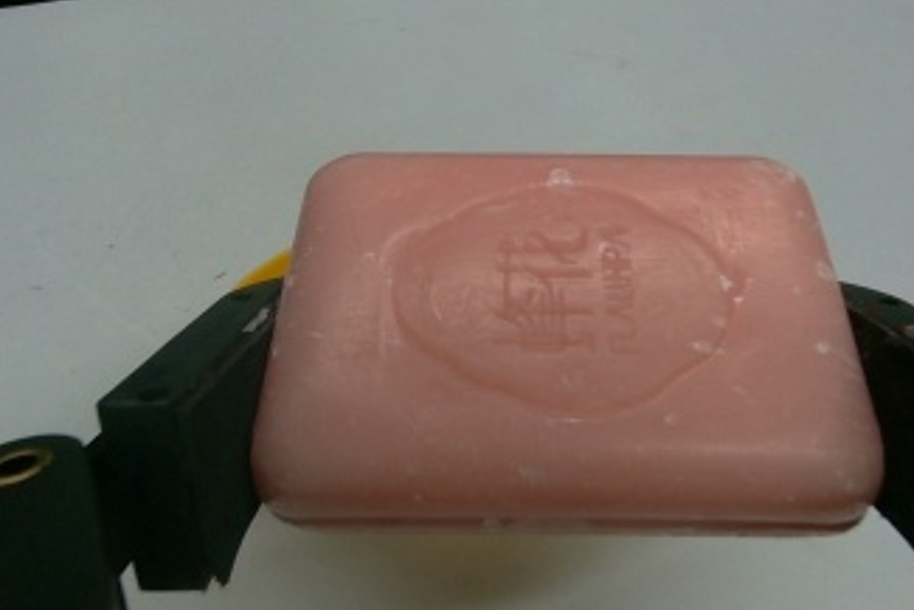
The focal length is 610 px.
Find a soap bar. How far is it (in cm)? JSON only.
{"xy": [563, 364], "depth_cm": 6.7}
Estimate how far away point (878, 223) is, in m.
0.250
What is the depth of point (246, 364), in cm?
7.0
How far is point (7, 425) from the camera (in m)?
0.186
